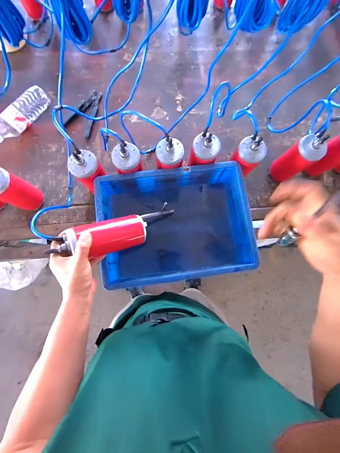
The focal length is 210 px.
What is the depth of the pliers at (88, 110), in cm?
73.2
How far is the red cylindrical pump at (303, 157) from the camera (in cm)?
62.0
